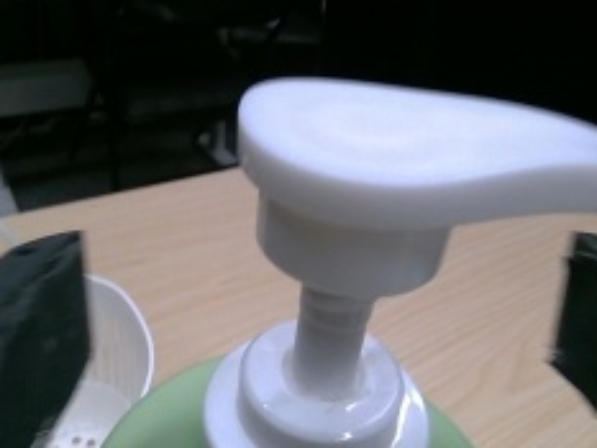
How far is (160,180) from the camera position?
1.796 metres

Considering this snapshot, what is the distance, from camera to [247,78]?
4.910ft

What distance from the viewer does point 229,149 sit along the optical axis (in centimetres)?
196.4

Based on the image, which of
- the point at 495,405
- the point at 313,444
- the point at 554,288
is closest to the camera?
the point at 313,444

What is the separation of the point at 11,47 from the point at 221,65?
75.6cm

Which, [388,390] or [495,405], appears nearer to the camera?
[388,390]

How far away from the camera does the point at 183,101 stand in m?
1.349

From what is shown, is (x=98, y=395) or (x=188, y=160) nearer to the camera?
(x=98, y=395)

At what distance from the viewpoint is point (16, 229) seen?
0.476 metres

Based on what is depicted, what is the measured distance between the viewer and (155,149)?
199.2cm

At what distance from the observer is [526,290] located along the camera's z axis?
0.483 m

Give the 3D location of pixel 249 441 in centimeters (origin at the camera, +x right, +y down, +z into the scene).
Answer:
(-0.7, 3.0, 7.5)

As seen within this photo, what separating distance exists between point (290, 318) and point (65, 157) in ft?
5.681

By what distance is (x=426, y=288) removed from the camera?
469 mm

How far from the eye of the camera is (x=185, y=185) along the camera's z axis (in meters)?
0.578

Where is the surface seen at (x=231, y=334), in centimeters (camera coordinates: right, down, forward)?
(-4.8, 7.9, 39.7)

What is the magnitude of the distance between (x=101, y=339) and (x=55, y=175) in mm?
1694

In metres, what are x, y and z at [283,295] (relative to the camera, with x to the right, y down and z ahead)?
(-0.013, 0.057, 0.439)

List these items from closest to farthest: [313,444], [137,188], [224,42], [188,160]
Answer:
[313,444], [224,42], [137,188], [188,160]

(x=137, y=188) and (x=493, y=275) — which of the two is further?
(x=137, y=188)

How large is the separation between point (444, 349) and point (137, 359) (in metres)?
0.240

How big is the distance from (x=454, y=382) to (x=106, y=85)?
43.68 inches

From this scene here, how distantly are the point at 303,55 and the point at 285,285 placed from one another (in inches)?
65.83
